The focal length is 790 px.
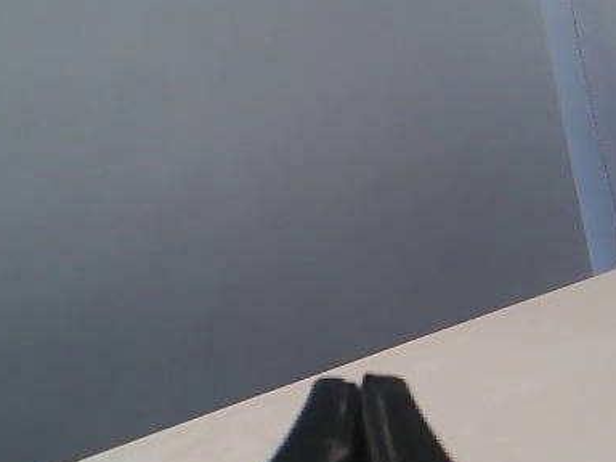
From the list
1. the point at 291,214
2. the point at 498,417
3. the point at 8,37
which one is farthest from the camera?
the point at 291,214

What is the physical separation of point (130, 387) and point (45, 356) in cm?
10.0

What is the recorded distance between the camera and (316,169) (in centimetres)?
91.5

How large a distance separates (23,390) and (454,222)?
0.533m

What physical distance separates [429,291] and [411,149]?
178mm

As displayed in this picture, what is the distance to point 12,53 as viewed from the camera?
0.842 m

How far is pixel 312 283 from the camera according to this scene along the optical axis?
0.945 meters

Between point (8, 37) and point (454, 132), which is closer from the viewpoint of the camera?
point (8, 37)

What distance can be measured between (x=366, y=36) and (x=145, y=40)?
241 millimetres

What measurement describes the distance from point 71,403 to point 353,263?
0.360 meters

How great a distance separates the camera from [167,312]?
0.928 metres

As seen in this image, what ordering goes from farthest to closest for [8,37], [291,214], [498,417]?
[291,214] → [8,37] → [498,417]

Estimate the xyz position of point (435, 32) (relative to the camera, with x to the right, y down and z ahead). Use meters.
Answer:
(0.146, -0.228, 0.898)

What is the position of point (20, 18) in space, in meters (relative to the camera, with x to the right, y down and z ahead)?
(-0.292, -0.217, 0.834)

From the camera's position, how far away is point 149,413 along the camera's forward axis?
3.121 ft

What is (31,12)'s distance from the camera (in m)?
0.835

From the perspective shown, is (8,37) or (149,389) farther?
(149,389)

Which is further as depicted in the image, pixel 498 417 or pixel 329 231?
pixel 329 231

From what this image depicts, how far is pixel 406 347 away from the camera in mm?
709

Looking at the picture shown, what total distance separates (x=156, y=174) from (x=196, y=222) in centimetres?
7.0

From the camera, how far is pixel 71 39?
33.38 inches

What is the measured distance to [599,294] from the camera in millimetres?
687

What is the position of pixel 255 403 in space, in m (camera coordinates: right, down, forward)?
(-0.045, 0.151, 0.700)
